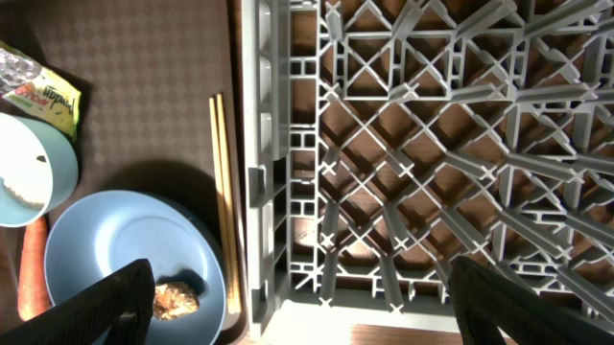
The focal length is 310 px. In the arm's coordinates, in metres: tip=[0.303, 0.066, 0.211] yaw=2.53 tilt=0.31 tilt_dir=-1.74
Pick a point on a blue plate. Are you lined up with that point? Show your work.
Blue plate: pixel (122, 226)
Going straight down, the gripper lands at: (335, 174)
Gap right in the image ≈ -0.241 m
Gap up in the image ≈ -0.066 m
Image right, in the arm's axes = (cos(yaw), sin(yaw)) = (cos(2.53), sin(2.53)) = (-0.819, 0.574)
Image up, in the arm's axes = (-sin(yaw), cos(yaw)) = (-0.574, -0.819)
Move = gap right · image right + gap up · image up = -0.241 · (-0.819, 0.574) + (-0.066) · (-0.574, -0.819) = (0.235, -0.084) m
Target = tip + move = (0.303, 0.066) + (0.235, -0.084) = (0.538, -0.018) m
Distance to move = √(0.235² + (-0.084)²) = 0.250 m
Lined up (within 0.02 m)? 0.250 ≥ 0.02, so no
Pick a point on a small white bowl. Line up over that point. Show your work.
Small white bowl: pixel (39, 140)
Going straight down, the gripper lands at: (335, 174)
Gap right in the image ≈ -0.288 m
Gap up in the image ≈ 0.033 m
Image right, in the arm's axes = (cos(yaw), sin(yaw)) = (cos(2.53), sin(2.53)) = (-0.819, 0.574)
Image up, in the arm's axes = (-sin(yaw), cos(yaw)) = (-0.574, -0.819)
Move = gap right · image right + gap up · image up = -0.288 · (-0.819, 0.574) + 0.033 · (-0.574, -0.819) = (0.217, -0.192) m
Target = tip + move = (0.303, 0.066) + (0.217, -0.192) = (0.520, -0.126) m
Distance to move = √(0.217² + (-0.192)²) = 0.290 m
Already lined up (within 0.02 m)? 0.290 ≥ 0.02, so no
